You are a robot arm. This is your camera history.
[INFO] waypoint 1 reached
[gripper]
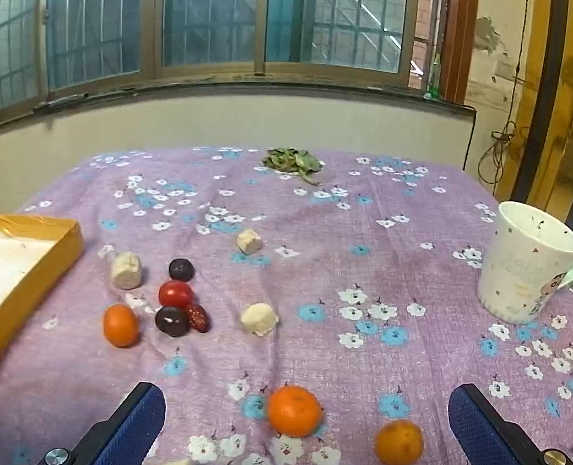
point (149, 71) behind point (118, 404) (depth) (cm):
110.8
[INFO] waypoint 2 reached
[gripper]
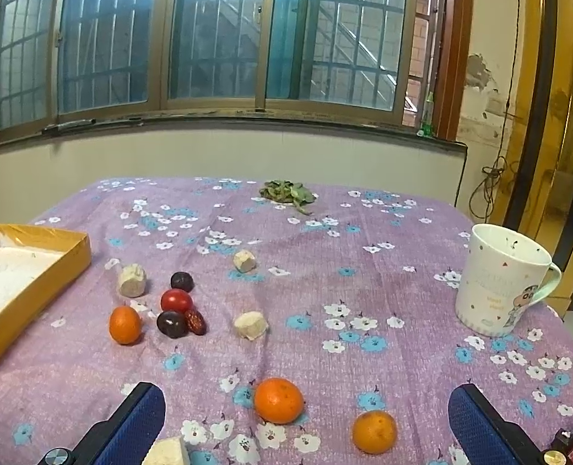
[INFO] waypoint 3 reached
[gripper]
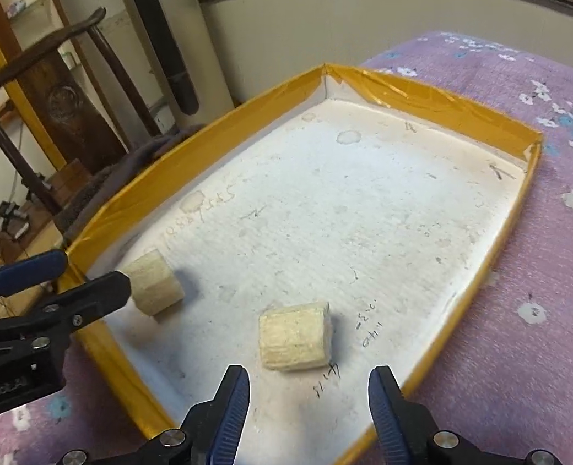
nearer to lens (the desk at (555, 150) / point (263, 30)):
desk at (555, 150)
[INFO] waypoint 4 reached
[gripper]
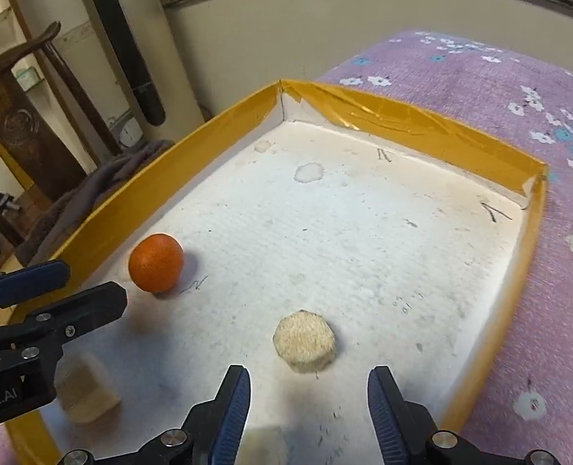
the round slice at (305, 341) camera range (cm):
14.6
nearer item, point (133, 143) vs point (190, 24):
point (190, 24)
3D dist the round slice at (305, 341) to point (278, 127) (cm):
20.9
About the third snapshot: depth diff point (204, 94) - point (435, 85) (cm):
137.2
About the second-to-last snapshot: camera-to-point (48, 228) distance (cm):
122.7
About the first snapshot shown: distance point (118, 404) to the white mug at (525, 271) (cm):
36.5
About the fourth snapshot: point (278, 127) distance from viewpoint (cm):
29.7
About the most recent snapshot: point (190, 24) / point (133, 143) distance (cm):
78.0
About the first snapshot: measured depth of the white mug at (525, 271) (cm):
25.6
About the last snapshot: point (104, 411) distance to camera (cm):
14.2
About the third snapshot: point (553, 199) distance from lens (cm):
20.6
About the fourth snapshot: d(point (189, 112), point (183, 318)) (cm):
180.6
